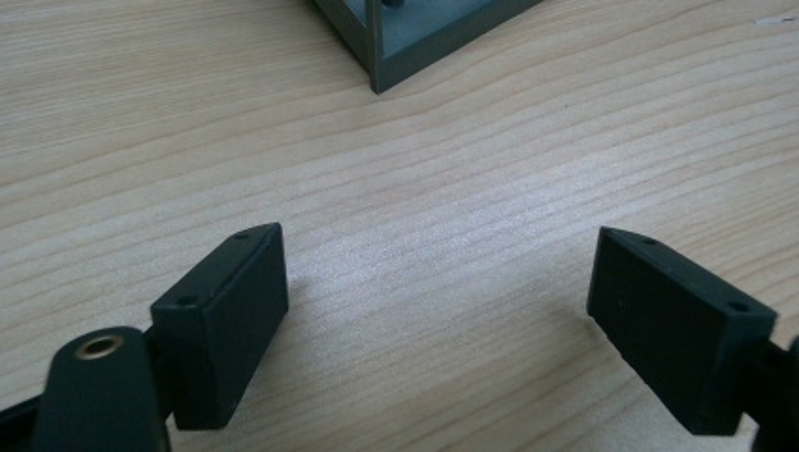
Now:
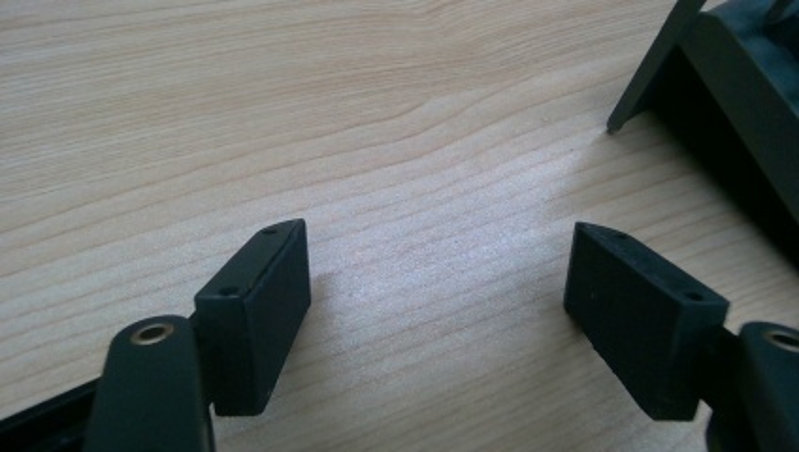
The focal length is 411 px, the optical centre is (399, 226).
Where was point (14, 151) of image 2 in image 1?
[27, 105]
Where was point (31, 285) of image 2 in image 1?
[56, 228]
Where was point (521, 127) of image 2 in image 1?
[519, 85]
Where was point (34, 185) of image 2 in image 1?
[51, 136]
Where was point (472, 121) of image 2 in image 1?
[473, 80]
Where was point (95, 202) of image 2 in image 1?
[113, 152]
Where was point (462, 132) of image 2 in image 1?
[465, 90]
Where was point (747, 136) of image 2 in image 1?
moved
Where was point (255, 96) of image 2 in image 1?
[265, 56]
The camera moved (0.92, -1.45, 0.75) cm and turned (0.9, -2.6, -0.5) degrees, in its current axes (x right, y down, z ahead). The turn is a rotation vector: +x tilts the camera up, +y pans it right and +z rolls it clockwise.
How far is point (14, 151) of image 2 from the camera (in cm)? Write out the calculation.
Match in image 1: (27, 105)
Lens distortion: small
Corrected for the turn = (27, 105) rotated by (-0.9, 2.6, 0.5) degrees = (62, 113)
Disparity in x = 62 - 14 = 48 px
Pixels from centre = 62 - 399 = -337 px
Depth = (focal length * move right - pixels from centre * move ahead) / disparity = (411 * 0.92 - (-337) * 0.75) / 48 = (378.12 - (-252.75)) / 48 = 630.87 / 48 = 13.1 cm
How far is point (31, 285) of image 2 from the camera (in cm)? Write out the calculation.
Match in image 1: (56, 228)
Lens distortion: small
Corrected for the turn = (56, 228) rotated by (-0.9, 2.6, 0.5) degrees = (86, 231)
Disparity in x = 86 - 31 = 55 px
Pixels from centre = 86 - 399 = -313 px
Depth = (focal length * move right - pixels from centre * move ahead) / disparity = (411 * 0.92 - (-313) * 0.75) / 55 = (378.12 - (-234.75)) / 55 = 612.87 / 55 = 11.1 cm
